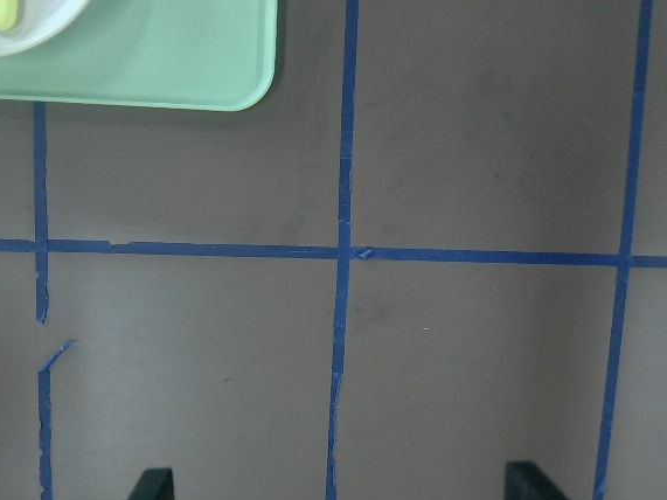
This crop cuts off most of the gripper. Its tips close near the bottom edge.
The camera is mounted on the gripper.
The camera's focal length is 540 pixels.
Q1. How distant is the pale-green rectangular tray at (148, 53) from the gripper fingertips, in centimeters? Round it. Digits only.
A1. 37

